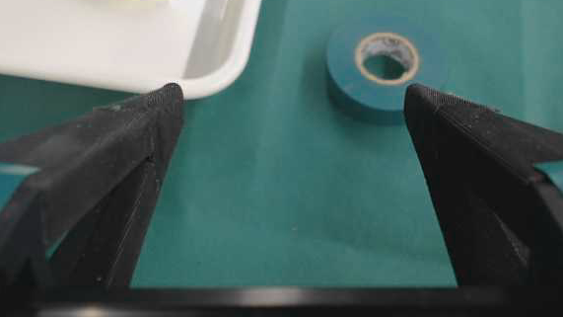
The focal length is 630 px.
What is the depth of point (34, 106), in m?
0.366
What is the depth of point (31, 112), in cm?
36.4
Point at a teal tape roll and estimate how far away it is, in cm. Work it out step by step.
Position in the image: (369, 97)
Endpoints: (327, 70), (447, 70)
Apparent size = 447 − 327 = 120 px
Physical size ≈ 7.0 cm
Distance = focal length × physical size ÷ apparent size = 630 × 7.0 ÷ 120 = 36.8 cm
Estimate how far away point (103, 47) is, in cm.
39.3
